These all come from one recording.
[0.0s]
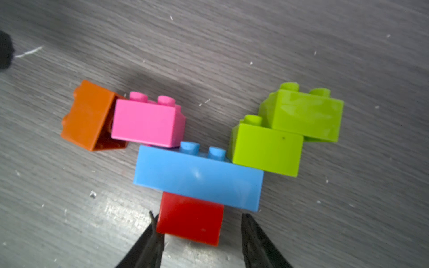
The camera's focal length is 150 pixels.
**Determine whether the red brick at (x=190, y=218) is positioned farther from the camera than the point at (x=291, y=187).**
no

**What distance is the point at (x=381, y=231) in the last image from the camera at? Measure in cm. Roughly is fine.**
9

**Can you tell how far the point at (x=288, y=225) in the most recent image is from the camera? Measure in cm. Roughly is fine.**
10

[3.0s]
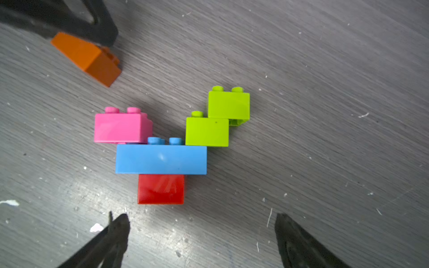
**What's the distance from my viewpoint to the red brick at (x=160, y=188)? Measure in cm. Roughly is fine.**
10

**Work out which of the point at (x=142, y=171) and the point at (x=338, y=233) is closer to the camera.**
point at (x=142, y=171)

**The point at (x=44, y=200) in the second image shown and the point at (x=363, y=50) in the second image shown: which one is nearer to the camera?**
point at (x=44, y=200) in the second image shown

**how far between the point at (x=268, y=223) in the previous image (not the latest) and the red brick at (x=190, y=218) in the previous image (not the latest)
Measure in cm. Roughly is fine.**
6

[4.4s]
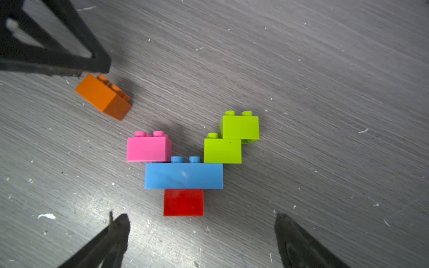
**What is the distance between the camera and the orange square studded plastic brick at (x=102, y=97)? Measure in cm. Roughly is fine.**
13

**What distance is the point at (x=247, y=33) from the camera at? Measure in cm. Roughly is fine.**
18

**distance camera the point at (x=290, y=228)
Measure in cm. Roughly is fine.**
8

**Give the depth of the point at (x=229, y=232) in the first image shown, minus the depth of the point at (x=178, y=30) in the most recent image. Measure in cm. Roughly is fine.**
-7

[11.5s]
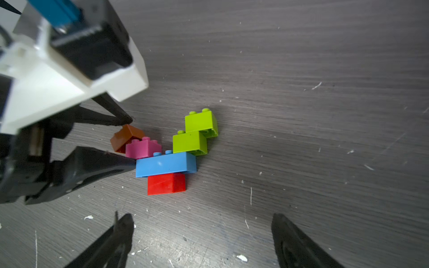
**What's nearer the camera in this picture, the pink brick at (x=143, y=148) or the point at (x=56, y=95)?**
point at (x=56, y=95)

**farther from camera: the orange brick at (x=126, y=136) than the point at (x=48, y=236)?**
no

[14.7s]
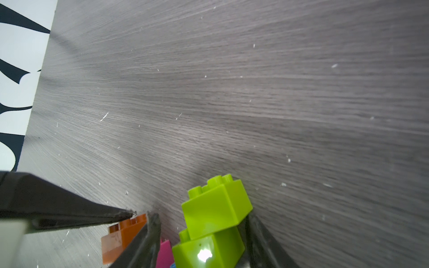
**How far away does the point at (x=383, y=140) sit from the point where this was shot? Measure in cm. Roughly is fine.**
7

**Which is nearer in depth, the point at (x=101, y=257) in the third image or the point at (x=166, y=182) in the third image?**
point at (x=101, y=257) in the third image

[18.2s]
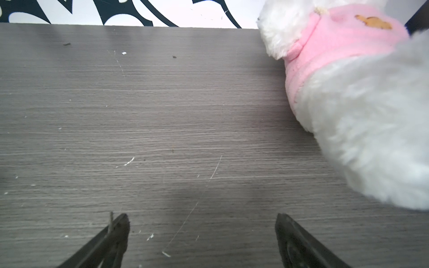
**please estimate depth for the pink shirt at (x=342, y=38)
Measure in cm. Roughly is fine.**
13

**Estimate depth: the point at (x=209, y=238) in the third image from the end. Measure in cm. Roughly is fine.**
16

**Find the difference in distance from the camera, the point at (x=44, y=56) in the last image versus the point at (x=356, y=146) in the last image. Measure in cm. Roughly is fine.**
20

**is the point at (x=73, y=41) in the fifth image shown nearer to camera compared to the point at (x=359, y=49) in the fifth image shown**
no

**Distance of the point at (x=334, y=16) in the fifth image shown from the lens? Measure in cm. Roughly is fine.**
9

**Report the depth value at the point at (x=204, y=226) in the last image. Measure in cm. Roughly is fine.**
13

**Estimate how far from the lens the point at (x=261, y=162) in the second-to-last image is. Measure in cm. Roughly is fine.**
10

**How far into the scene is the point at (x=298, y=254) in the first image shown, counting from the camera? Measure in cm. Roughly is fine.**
10

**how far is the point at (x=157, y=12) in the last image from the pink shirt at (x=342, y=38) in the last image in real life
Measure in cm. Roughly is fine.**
37

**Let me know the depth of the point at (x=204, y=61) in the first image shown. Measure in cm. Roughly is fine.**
11

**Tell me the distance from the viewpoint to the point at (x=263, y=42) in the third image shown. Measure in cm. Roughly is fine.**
17

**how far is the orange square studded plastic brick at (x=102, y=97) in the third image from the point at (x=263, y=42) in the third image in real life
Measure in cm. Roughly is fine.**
18

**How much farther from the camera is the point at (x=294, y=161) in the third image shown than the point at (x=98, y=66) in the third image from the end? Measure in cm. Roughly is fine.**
7

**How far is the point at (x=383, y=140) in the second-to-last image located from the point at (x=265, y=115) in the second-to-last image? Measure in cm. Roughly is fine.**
6

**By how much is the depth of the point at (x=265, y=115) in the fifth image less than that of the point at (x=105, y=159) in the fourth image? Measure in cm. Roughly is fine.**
4

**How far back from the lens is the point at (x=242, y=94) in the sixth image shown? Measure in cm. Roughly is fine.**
21

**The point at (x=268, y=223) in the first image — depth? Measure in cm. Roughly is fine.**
10

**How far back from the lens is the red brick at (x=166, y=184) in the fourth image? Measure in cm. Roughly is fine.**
16

